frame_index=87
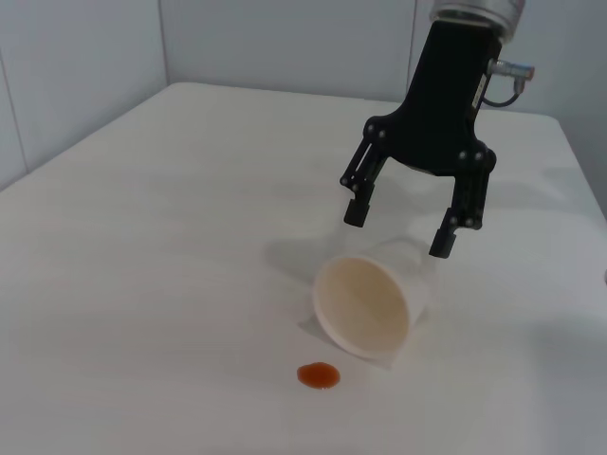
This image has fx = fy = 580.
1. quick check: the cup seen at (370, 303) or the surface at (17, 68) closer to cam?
The cup seen at (370, 303).
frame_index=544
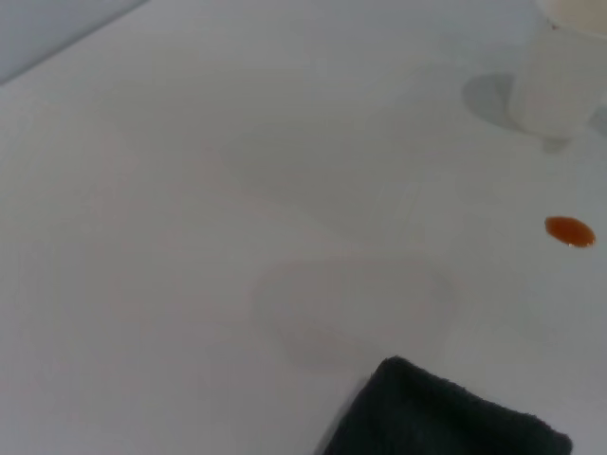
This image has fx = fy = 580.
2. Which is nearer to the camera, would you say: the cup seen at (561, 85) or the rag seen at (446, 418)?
The rag.
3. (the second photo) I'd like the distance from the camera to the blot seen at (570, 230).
About 33.2 centimeters.
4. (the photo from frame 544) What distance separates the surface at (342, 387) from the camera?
About 25.0 centimeters.
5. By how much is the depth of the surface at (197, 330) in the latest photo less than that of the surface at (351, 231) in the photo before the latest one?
27.8 centimeters.
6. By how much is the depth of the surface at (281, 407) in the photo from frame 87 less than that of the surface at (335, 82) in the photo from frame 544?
6.8 centimeters.
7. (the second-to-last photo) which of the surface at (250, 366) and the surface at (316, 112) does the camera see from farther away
The surface at (316, 112).
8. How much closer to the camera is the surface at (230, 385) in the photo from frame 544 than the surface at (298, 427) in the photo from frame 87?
9.0 centimeters.
